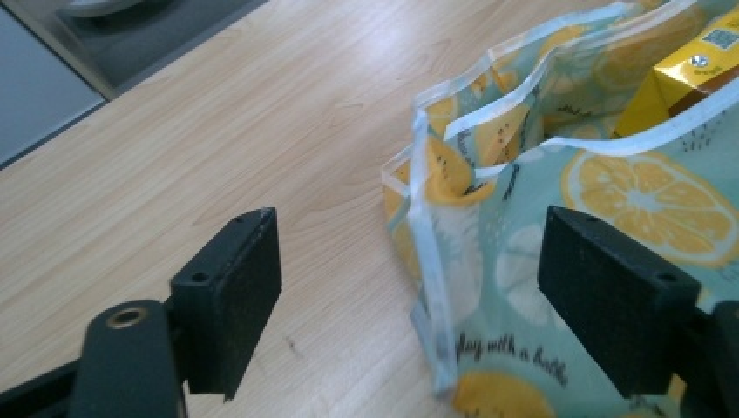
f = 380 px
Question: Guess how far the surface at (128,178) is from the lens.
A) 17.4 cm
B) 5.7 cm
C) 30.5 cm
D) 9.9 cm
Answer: C

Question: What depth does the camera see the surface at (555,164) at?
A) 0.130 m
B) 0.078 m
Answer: A

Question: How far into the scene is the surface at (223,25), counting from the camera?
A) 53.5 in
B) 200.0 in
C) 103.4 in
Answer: A

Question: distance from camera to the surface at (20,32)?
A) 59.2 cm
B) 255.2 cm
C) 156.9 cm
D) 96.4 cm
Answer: D

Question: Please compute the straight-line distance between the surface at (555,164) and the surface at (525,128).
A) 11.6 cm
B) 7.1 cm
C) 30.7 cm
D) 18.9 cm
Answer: B

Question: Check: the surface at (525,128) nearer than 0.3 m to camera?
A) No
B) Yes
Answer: B

